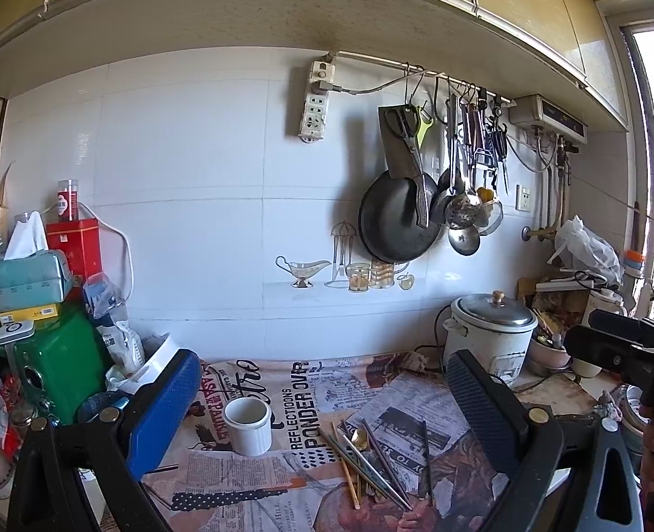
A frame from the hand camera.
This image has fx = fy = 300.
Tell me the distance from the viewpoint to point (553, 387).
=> 60.2 cm
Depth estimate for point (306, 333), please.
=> 74.6 cm
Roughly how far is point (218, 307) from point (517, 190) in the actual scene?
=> 96.7 cm
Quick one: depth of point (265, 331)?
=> 72.0 cm
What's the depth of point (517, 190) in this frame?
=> 80.4 cm
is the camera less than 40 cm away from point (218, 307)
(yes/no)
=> no
